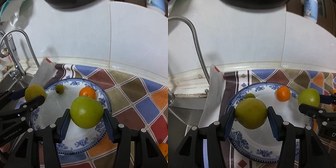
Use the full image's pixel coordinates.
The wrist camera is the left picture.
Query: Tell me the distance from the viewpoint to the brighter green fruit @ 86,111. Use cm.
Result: 9.0
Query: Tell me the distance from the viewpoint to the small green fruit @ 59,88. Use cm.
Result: 22.1
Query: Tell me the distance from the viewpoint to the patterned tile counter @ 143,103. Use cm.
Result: 17.3
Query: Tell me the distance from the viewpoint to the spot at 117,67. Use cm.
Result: 22.6
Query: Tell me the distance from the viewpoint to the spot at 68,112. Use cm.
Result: 10.3
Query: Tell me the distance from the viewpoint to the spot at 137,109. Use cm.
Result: 16.6
